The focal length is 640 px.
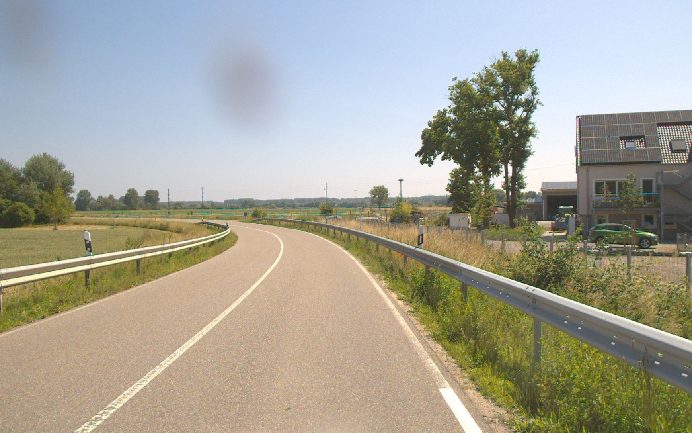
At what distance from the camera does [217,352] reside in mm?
7704

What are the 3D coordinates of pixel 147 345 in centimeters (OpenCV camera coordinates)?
(-251, 156, 820)

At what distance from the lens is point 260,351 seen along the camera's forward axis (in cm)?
768

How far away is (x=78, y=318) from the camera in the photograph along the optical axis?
35.9 ft

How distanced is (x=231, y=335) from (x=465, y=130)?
57.9 metres

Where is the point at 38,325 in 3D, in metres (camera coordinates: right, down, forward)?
(-4.85, 1.64, 10.25)

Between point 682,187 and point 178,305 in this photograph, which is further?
point 682,187

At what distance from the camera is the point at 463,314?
8.30 m

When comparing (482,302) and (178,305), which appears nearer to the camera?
(482,302)

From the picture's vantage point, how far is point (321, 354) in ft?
24.1

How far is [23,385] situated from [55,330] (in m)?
3.58

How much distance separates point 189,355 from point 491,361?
343cm

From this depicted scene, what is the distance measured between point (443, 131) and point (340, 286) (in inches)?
2302

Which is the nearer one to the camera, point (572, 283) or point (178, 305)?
point (572, 283)

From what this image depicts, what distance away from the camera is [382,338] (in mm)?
8281

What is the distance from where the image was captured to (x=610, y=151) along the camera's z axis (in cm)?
5358

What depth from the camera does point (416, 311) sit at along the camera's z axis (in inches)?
422

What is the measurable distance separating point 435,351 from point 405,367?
950 millimetres

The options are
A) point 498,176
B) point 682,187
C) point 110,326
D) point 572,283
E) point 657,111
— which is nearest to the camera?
point 110,326

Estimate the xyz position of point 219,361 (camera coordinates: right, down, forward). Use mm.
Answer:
(-1378, 1508, 7057)

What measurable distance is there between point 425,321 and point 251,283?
23.8ft

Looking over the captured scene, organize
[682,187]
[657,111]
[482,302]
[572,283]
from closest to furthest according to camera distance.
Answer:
[482,302] → [572,283] → [682,187] → [657,111]

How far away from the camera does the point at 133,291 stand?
1516cm
